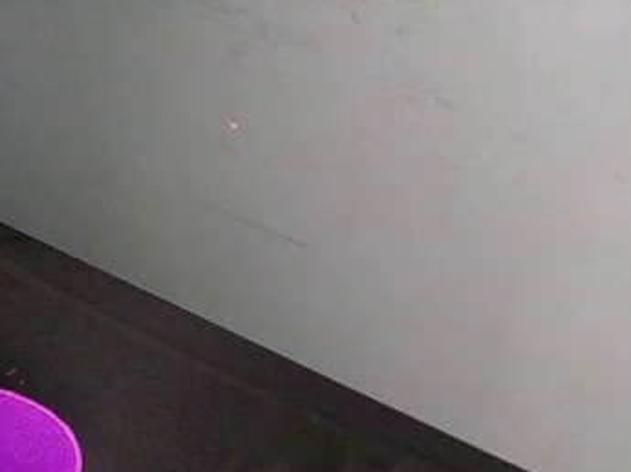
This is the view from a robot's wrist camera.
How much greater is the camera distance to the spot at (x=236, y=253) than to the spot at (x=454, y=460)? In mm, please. 390
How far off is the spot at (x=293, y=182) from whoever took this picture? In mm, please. 742
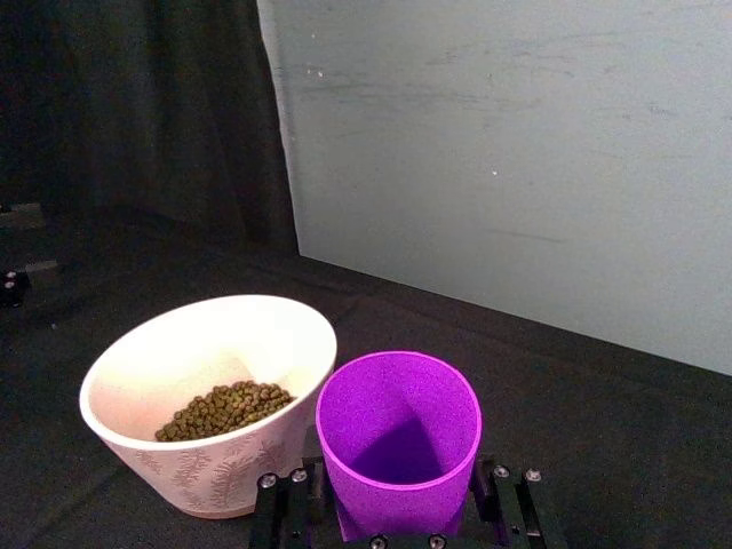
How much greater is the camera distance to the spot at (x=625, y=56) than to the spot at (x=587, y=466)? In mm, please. 258
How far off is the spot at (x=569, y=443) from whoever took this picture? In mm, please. 282
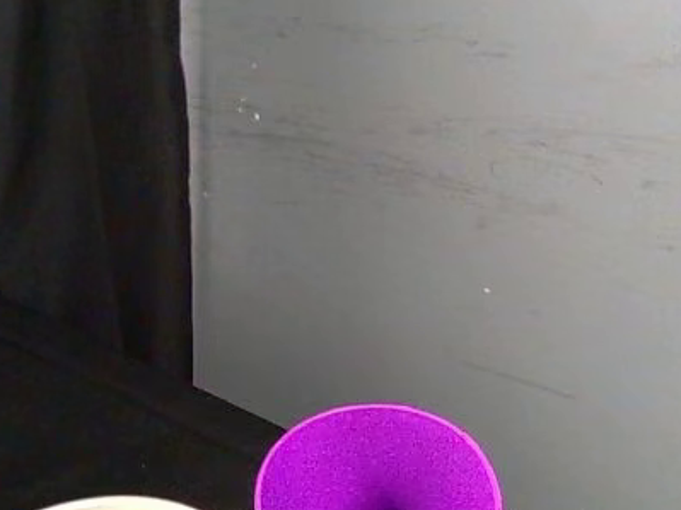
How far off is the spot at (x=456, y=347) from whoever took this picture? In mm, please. 758
